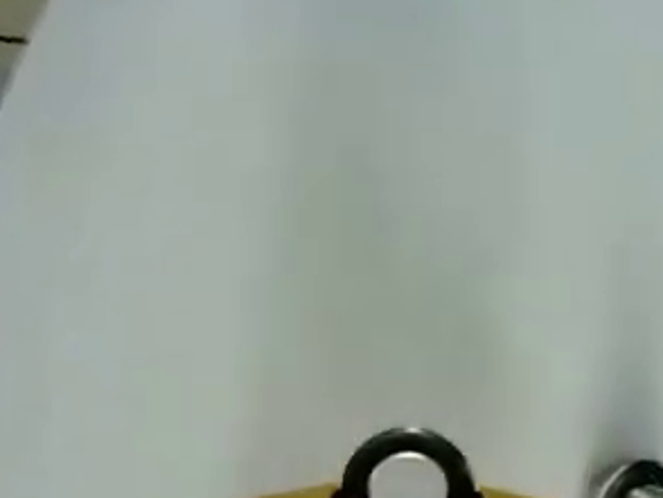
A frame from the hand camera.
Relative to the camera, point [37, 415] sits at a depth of 6.5 in.
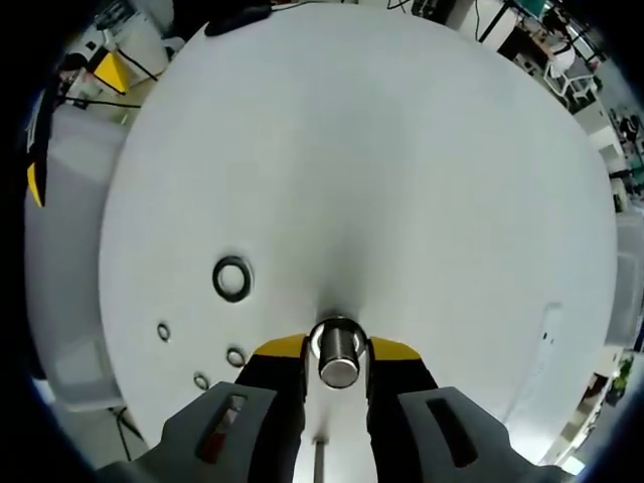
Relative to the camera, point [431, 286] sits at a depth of 5.8 in.
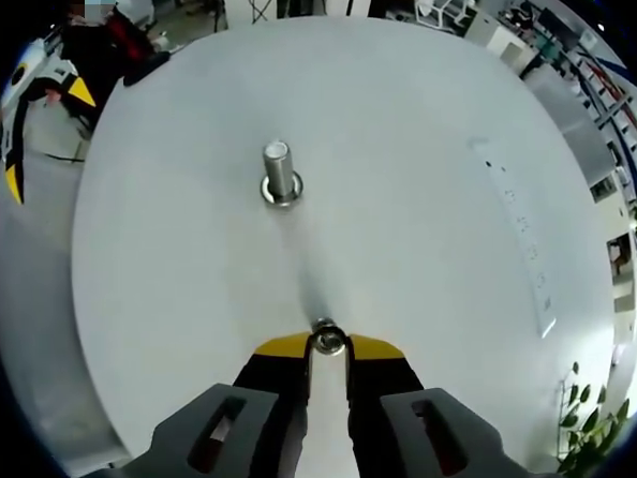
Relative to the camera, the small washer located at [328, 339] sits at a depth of 4.8 in.
